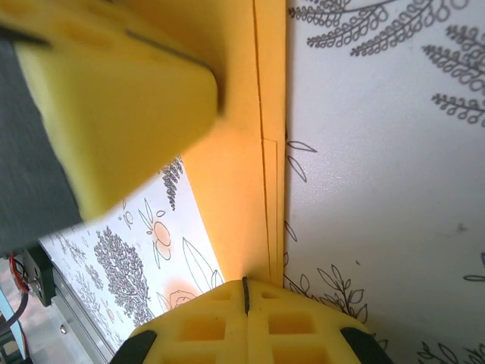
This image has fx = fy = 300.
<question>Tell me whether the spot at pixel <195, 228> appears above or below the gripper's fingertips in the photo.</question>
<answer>Above.</answer>
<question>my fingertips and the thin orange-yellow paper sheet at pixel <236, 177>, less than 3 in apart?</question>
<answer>Yep.</answer>
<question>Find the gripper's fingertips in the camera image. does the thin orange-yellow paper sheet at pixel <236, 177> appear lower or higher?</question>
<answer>Higher.</answer>
